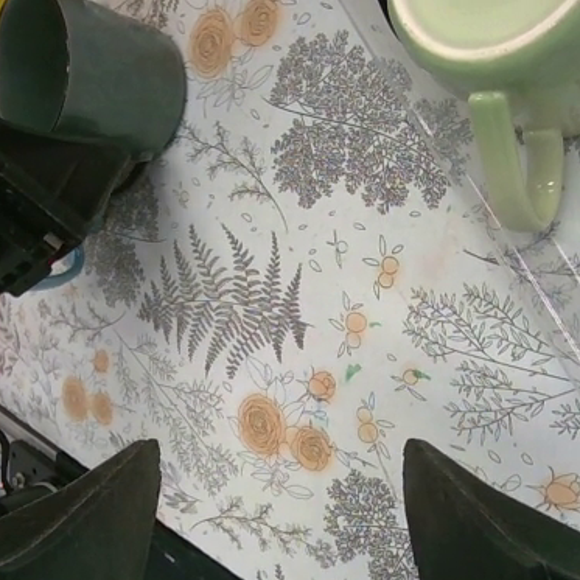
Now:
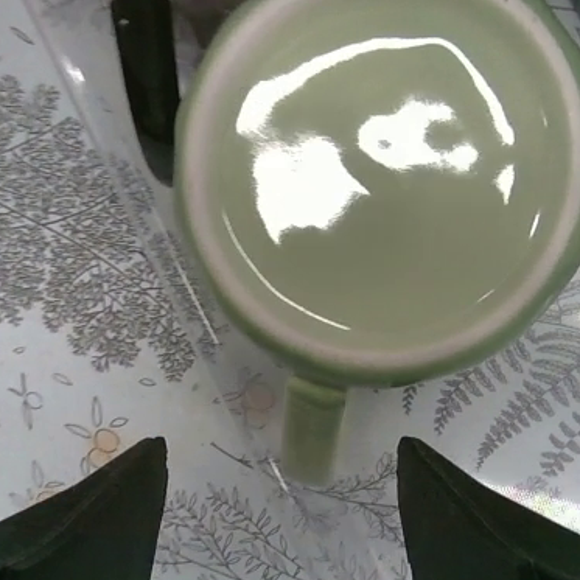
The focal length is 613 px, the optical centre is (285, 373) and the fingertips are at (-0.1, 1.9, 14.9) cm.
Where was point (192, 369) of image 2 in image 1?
[445, 195]
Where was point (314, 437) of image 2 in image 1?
[496, 148]
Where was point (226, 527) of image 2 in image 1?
[479, 317]
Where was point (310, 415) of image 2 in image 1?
[489, 126]
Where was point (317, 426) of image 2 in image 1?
[495, 136]
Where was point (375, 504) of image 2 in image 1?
out of view
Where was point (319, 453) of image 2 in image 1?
[510, 173]
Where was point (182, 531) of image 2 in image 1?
[447, 326]
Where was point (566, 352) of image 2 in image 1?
out of view
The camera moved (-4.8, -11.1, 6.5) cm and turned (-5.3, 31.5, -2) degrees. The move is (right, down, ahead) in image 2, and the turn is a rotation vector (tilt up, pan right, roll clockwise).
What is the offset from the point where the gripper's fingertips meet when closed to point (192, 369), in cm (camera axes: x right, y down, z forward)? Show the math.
In image 1: (445, 195)
Lens distortion: small
With the camera's turn undone = (445, 195) rotated by (5.3, -31.5, 2) degrees = (106, 128)
Parallax in y = 128 − 369 = -241 px
Pixels from centre = 128 − 373 = -245 px
Depth = (focal length × move down − pixels from centre × move ahead) ÷ parallax = (613 × (-11.1) − (-245) × 6.5) ÷ (-241) = (-6804.3 − (-1592.5)) ÷ (-241) = -5211.8 ÷ (-241) = 21.6 cm
Right of the camera = (x − centre x) × depth ÷ focal length = (192 − 285) × 21.6 ÷ 613 = -3.3 cm
Down from the camera = (y − centre y) × depth ÷ focal length = (369 − 373) × 21.6 ÷ 613 = -0.1 cm
From the fingertips = (right, down, depth) − fingertips = (-3.3, -0.1, 21.6) − (-0.1, 1.9, 14.9) = (-3.2, -2.0, 6.7) cm
Between the fingers? no
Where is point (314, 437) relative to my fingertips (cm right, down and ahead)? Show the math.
In image 1: (496, 148)
Lens distortion: small
With the camera's turn undone = (496, 148) rotated by (5.3, -31.5, 2) degrees = (159, 91)
Parallax in y = 91 − 437 = -346 px
Pixels from centre = 91 − 373 = -282 px
Depth = (focal length × move down − pixels from centre × move ahead) ÷ parallax = (613 × (-11.1) − (-282) × 6.5) ÷ (-346) = (-6804.3 − (-1833)) ÷ (-346) = -4971.3 ÷ (-346) = 14.4 cm
Right of the camera = (x − centre x) × depth ÷ focal length = (314 − 285) × 14.4 ÷ 613 = 0.7 cm
Down from the camera = (y − centre y) × depth ÷ focal length = (437 − 373) × 14.4 ÷ 613 = 1.5 cm
From the fingertips = (right, down, depth) − fingertips = (0.7, 1.5, 14.4) − (-0.1, 1.9, 14.9) = (0.8, -0.4, -0.5) cm
Between the fingers? yes
